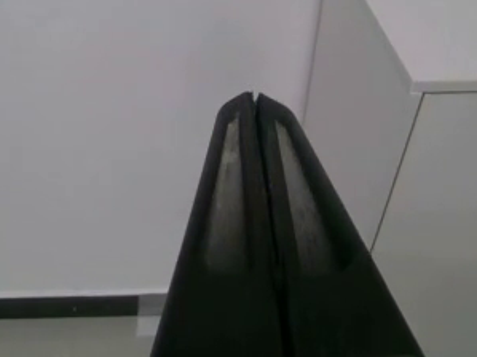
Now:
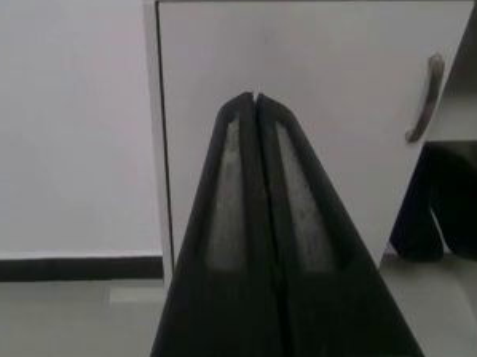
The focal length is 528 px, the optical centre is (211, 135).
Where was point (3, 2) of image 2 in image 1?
[149, 53]
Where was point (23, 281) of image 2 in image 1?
[120, 315]
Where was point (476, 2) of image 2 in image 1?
out of view
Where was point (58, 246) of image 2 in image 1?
[160, 282]
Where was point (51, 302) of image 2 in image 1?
[151, 337]
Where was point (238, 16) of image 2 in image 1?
out of view
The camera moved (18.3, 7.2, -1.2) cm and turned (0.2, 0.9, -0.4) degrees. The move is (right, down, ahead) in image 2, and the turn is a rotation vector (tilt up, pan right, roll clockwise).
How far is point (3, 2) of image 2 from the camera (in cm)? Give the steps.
Match in image 1: (149, 53)
Lens distortion: small
Without the rotation = (149, 53) rotated by (-0.2, -0.9, 0.4) degrees = (141, 54)
Shift in x = 141 - 3 = 138 px
Pixels from centre = 141 - 211 = -70 px
Depth = (focal length * move right - pixels from centre * move ahead) / shift = (528 * 18.3 - (-70) * (-1.2)) / 138 = (9662.4 - 84) / 138 = 9578.4 / 138 = 69.4 cm
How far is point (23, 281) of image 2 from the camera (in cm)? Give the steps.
Match in image 1: (120, 315)
Lens distortion: small
Without the rotation = (120, 315) rotated by (-0.2, -0.9, 0.4) degrees = (110, 317)
Shift in x = 110 - 23 = 87 px
Pixels from centre = 110 - 211 = -101 px
Depth = (focal length * move right - pixels from centre * move ahead) / shift = (528 * 18.3 - (-101) * (-1.2)) / 87 = (9662.4 - 121.2) / 87 = 9541.2 / 87 = 109.7 cm
